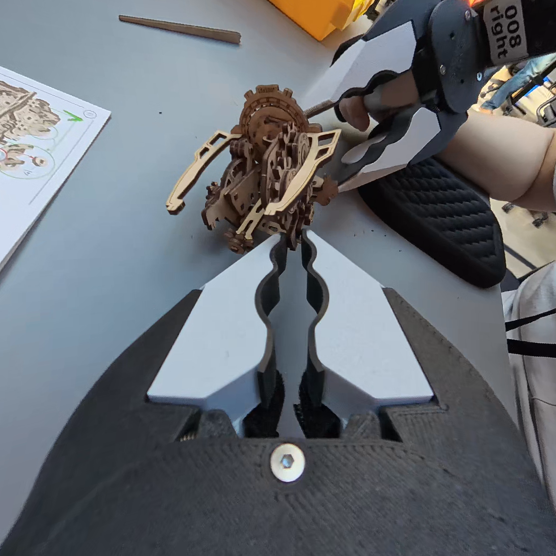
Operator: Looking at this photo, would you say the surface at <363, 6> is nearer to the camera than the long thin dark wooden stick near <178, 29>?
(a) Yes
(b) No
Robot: b
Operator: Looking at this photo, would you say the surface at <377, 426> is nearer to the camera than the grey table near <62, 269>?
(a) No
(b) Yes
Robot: b
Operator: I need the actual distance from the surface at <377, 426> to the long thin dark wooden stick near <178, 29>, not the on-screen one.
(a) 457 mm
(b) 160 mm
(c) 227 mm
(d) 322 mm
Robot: d
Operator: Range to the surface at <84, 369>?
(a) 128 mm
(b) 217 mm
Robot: a
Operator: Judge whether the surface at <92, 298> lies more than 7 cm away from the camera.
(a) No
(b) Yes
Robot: b
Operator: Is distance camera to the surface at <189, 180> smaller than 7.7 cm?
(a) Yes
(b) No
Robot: b
